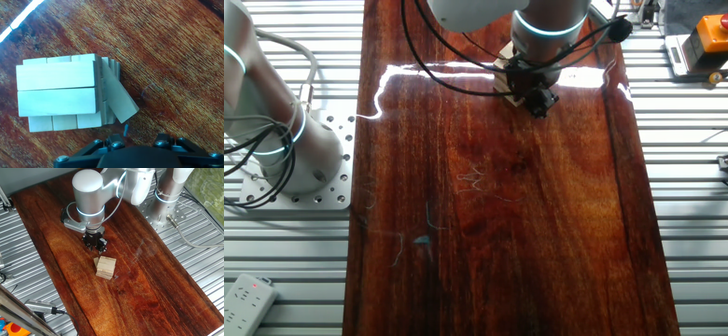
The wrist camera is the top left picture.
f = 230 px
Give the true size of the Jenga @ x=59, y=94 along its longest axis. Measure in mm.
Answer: 108 mm
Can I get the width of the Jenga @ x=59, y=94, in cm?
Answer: 8 cm
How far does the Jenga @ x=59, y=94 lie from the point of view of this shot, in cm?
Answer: 23 cm
